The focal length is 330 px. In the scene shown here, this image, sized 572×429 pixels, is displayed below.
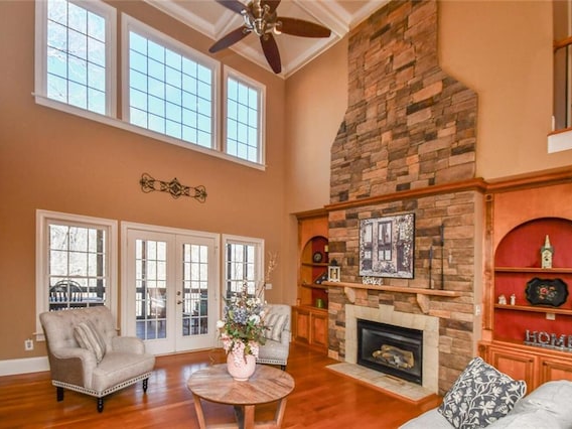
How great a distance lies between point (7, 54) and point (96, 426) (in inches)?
183

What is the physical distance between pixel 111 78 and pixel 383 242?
490cm

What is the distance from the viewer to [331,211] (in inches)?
237

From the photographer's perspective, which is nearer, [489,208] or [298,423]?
[298,423]

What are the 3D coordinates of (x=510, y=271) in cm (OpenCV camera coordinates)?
(281, 71, 417)

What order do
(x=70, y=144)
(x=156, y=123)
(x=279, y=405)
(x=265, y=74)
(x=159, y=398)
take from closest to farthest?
(x=279, y=405) → (x=159, y=398) → (x=70, y=144) → (x=156, y=123) → (x=265, y=74)

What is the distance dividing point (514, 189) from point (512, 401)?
2.90 meters

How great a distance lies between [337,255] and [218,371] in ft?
10.0

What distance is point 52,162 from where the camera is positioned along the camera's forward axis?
465 centimetres

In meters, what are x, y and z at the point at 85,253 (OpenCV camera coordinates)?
(-2.93, 0.57, 4.91)

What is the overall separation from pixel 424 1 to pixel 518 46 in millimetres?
1597

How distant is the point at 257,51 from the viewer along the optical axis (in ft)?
22.7

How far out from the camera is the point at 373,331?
5.12 m

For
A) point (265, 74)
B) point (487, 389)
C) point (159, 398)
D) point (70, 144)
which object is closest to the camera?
point (487, 389)

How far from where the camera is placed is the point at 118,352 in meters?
4.05

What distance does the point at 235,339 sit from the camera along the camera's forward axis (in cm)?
311

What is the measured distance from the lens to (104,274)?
16.5 ft

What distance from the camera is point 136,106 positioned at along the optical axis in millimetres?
5534

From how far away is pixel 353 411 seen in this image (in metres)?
3.62

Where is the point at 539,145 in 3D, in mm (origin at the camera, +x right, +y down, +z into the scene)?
(2827, -770, 3709)

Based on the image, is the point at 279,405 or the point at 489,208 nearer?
the point at 279,405

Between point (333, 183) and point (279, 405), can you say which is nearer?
point (279, 405)

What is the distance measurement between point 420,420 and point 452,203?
2.77 m
